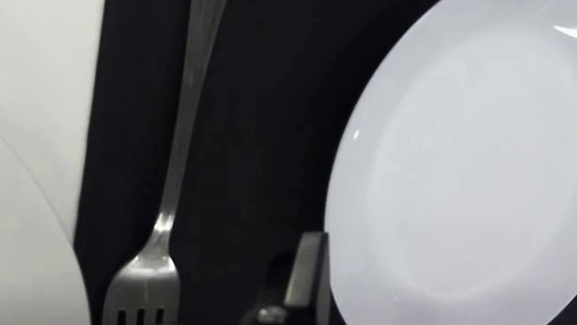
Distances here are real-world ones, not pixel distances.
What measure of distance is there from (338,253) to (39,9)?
0.126m

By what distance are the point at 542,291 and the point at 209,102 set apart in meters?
0.209

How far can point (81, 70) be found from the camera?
0.622 ft

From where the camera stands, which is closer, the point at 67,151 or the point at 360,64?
the point at 67,151

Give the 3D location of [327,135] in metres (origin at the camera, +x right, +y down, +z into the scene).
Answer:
(0.015, -0.010, 0.229)

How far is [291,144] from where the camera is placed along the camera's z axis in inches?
8.82

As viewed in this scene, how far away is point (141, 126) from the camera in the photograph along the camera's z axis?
201 mm

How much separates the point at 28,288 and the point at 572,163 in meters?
0.245

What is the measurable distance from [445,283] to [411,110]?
0.308 ft

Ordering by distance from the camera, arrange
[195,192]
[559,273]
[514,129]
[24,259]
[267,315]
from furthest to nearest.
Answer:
[559,273] > [514,129] > [195,192] > [24,259] > [267,315]

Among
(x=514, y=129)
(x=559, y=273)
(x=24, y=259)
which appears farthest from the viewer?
(x=559, y=273)

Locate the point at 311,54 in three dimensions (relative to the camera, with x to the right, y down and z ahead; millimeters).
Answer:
(9, -38, 215)

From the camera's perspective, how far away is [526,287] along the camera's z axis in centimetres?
30.3

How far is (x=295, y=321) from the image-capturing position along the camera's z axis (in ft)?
0.373

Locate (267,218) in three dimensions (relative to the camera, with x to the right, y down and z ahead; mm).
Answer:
(-7, 21, 231)

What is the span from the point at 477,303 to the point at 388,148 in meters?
0.110

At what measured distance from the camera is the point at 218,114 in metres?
0.209

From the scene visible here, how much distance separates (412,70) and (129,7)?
10.1 centimetres

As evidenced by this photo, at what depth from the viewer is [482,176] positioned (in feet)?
0.875

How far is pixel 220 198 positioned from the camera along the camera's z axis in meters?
0.220

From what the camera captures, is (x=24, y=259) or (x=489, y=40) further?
(x=489, y=40)

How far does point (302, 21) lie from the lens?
209 millimetres

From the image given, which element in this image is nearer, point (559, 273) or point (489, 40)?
point (489, 40)
